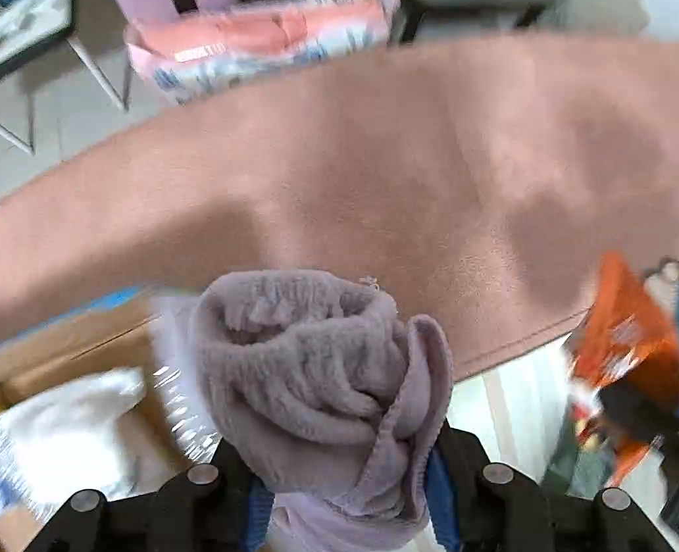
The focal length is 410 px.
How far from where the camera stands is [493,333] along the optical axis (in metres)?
0.263

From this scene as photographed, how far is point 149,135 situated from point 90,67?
30.51 inches

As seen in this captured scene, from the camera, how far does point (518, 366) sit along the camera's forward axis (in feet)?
0.866

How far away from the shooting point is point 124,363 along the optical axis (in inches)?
9.13

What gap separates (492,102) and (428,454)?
10.58 inches

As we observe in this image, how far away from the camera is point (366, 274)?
0.256 metres

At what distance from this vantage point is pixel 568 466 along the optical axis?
0.245 m

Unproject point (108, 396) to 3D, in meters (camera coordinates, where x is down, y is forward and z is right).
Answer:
(0.066, 0.192, -0.129)

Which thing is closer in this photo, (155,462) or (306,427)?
(306,427)

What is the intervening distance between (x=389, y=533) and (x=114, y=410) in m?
0.170

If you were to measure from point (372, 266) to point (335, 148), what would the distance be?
0.267 ft

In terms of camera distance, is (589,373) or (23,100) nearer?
(589,373)

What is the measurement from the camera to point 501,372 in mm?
263

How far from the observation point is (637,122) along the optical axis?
0.285 meters

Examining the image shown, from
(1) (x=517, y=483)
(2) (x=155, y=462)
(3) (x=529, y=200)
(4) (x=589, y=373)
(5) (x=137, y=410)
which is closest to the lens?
(1) (x=517, y=483)

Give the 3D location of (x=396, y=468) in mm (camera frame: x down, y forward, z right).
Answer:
(43, 82, 13)

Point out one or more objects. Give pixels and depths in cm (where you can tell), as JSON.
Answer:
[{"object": "mauve towel", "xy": [324, 370], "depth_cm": 8.0}, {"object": "open cardboard box", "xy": [35, 370]}, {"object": "large pink rug", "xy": [409, 172], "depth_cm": 26.1}]

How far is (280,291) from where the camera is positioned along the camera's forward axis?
0.092 metres
